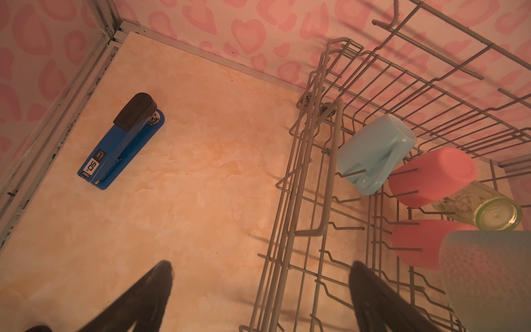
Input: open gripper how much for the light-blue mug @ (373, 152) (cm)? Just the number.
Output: 7.8
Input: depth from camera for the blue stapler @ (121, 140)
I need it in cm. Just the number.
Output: 27.3
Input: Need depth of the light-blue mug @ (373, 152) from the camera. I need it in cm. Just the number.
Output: 28.6
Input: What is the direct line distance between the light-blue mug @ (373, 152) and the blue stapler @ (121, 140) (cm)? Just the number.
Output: 38.1
